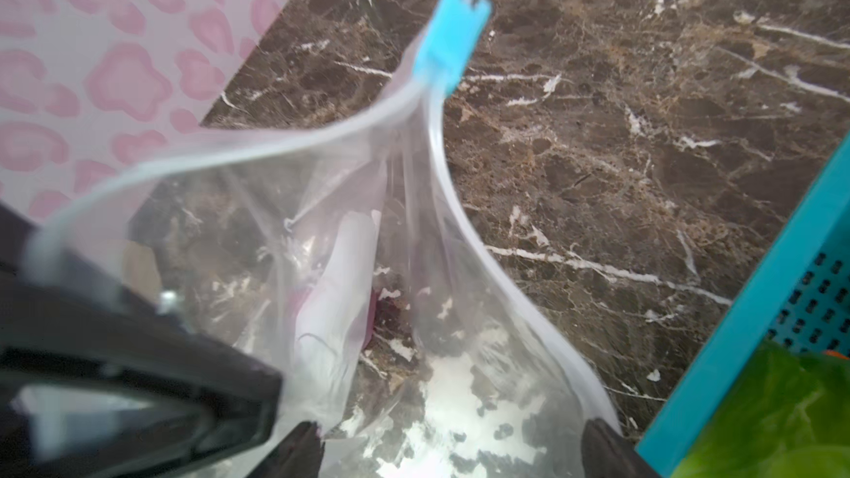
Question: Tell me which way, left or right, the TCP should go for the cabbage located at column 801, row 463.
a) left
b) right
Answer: b) right

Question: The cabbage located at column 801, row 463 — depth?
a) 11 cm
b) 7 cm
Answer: a) 11 cm

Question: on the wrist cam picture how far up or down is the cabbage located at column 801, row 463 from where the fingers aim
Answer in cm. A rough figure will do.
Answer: Down by 2 cm

